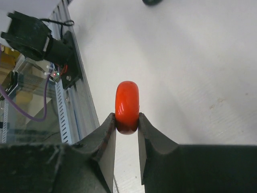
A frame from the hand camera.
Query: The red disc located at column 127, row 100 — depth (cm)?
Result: 13cm.
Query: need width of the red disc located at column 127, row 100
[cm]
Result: 2cm.
